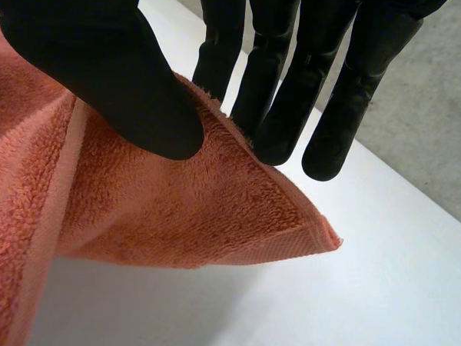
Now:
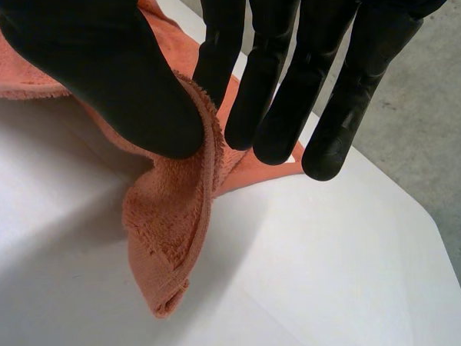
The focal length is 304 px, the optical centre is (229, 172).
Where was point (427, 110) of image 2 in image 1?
out of view
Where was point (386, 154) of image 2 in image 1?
out of view
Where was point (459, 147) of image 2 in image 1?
out of view
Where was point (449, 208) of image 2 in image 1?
out of view
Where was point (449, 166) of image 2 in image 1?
out of view
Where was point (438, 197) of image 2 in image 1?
out of view
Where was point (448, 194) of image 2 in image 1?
out of view
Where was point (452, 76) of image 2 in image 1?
out of view
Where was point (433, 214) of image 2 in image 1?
out of view
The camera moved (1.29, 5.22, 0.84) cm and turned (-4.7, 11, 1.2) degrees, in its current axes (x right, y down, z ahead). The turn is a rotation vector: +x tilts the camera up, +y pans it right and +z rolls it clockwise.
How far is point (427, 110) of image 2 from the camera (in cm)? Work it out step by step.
Same point in image 1: out of view, so can't triangulate
Depth ≈ 59.2 cm
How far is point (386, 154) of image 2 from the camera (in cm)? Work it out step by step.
Same point in image 1: out of view, so can't triangulate
Depth ≈ 64.9 cm
